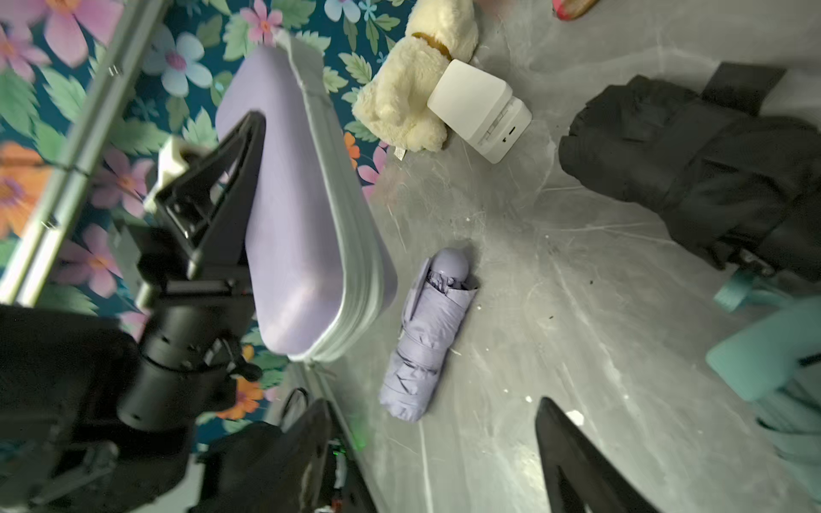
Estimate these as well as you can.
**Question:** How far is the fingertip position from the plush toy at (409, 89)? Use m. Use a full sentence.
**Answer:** Distance from the claw tips to the plush toy at (409, 89) is estimated at 0.396 metres.

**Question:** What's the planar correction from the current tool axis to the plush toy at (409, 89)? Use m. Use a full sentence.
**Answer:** The alignment correction needed for the plush toy at (409, 89) in the gripper's frame is 0.024 metres to the left and 0.096 metres up.

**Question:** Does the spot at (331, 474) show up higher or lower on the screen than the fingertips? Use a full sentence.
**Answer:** In the frame, the spot at (331, 474) appears lower than the fingertips.

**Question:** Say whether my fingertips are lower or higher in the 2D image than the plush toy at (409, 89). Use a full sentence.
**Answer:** The fingertips are lower in the 2D image.

